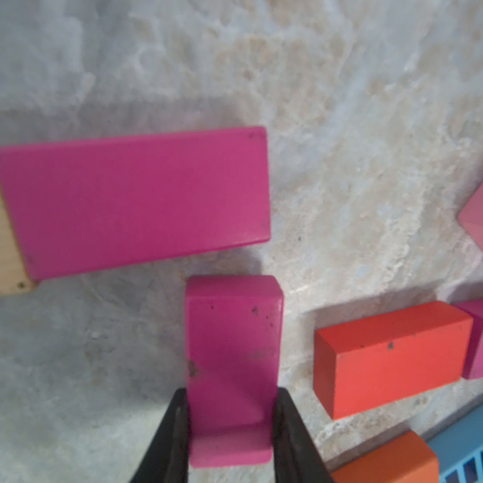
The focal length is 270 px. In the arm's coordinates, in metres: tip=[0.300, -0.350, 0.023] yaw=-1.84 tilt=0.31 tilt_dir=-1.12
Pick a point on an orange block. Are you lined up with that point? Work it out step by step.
Orange block: at (386, 358)
Going straight down, the gripper lands at: (231, 399)
Gap right in the image ≈ 0.057 m
Gap up in the image ≈ 0.009 m
Image right, in the arm's axes = (cos(yaw), sin(yaw)) = (cos(-1.84), sin(-1.84)) = (-0.266, -0.964)
Image up, in the arm's axes = (-sin(yaw), cos(yaw)) = (0.964, -0.266)
Move = gap right × image right + gap up × image up = 0.057 × (-0.266, -0.964) + 0.009 × (0.964, -0.266) = (-0.006, -0.057) m
Target = tip + move = (0.300, -0.350) + (-0.006, -0.057) = (0.294, -0.407) m
Distance to move = √((-0.006)² + (-0.057)²) = 0.057 m
Lined up (within 0.02 m)? 0.057 ≥ 0.02, so no
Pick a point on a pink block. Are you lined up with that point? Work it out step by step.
Pink block: at (233, 306)
Going straight down, the gripper lands at: (231, 399)
Gap right in the image ≈ -0.002 m
Gap up in the image ≈ 0.038 m
Image right, in the arm's axes = (cos(yaw), sin(yaw)) = (cos(-1.84), sin(-1.84)) = (-0.266, -0.964)
Image up, in the arm's axes = (-sin(yaw), cos(yaw)) = (0.964, -0.266)
Move = gap right × image right + gap up × image up = -0.002 × (-0.266, -0.964) + 0.038 × (0.964, -0.266) = (0.037, -0.008) m
Target = tip + move = (0.300, -0.350) + (0.037, -0.008) = (0.337, -0.358) m
Distance to move = √(0.037² + (-0.008)²) = 0.038 m
Lined up (within 0.02 m)? 0.038 ≥ 0.02, so no
